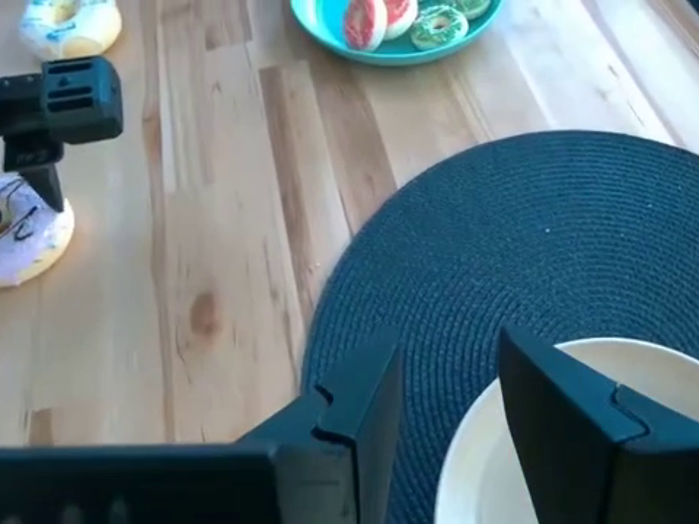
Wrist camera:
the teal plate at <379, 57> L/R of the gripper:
Left
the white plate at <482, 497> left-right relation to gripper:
Right
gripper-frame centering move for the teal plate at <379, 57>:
39 millimetres left, 78 millimetres up
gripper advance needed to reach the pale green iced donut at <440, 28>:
365 millimetres
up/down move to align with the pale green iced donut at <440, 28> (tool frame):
103 millimetres up
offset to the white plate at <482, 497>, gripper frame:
27 millimetres right, 151 millimetres down, 99 millimetres forward
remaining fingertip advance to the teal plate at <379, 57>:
334 millimetres
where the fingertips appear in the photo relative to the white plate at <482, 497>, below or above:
Above
